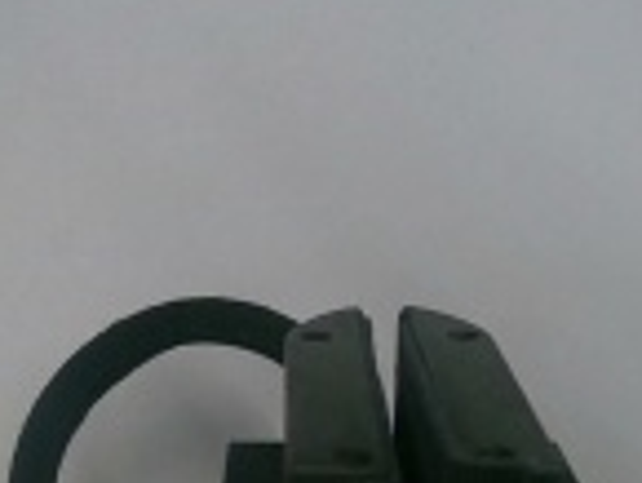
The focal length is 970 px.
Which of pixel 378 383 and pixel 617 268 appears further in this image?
pixel 617 268

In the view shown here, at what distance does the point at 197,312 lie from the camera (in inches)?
5.66

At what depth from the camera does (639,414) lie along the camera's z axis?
5.35 inches

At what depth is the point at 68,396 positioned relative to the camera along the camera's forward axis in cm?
13.5

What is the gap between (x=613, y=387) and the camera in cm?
13.8

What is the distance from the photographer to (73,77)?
6.84 inches

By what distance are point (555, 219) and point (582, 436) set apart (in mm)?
38

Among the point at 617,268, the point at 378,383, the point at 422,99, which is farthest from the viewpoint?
the point at 422,99

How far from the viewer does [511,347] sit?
14.2 cm

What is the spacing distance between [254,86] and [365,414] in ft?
0.33

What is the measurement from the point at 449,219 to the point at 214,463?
55 millimetres

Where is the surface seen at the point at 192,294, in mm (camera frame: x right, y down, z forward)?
(-20, 8, 146)

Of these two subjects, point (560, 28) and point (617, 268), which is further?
point (560, 28)

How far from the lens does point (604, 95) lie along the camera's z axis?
17.3 centimetres

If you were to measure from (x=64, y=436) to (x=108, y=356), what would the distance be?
0.01 m

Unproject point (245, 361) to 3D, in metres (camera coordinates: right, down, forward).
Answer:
(-0.011, 0.017, 0.138)

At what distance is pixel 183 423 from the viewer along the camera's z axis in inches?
5.24

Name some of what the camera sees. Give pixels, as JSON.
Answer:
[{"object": "ring", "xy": [73, 440]}]
